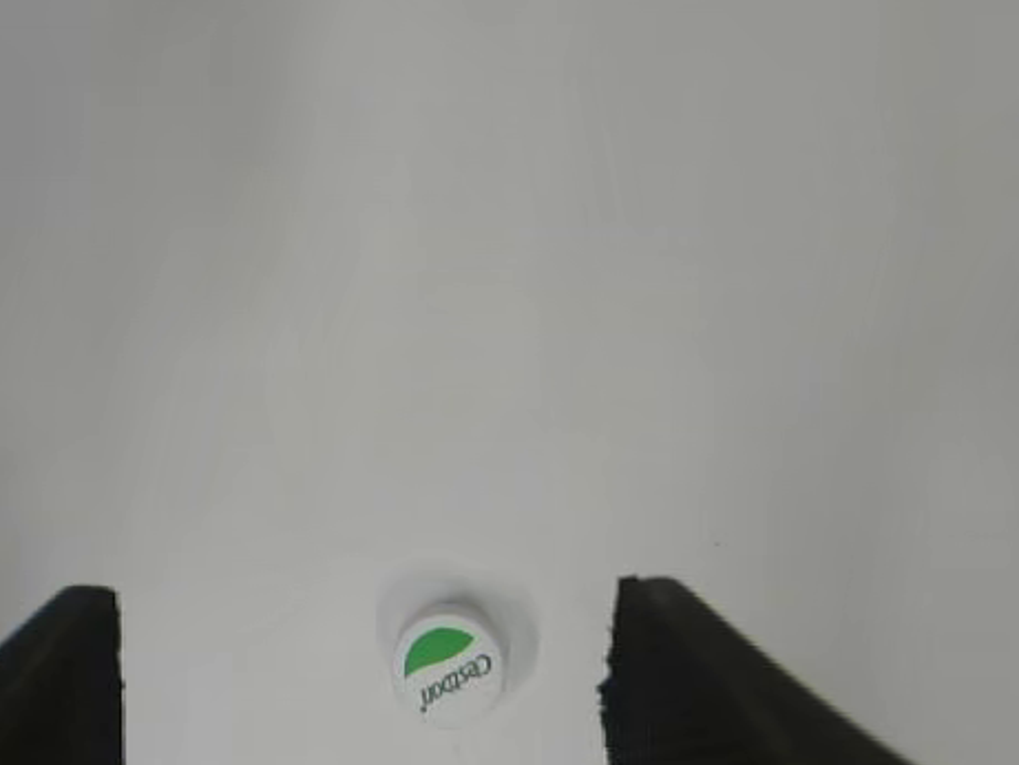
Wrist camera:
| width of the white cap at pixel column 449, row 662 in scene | 1.2 inches |
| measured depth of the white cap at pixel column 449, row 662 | 11.5 inches |
